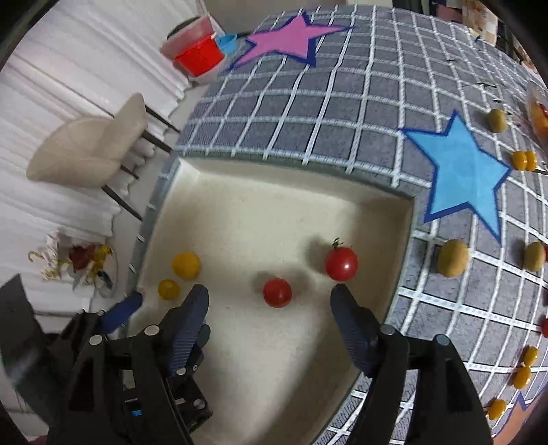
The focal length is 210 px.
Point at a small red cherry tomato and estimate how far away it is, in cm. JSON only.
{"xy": [276, 292], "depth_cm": 13.9}
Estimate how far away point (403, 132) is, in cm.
14.3
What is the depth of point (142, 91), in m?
0.983
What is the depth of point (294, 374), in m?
0.133
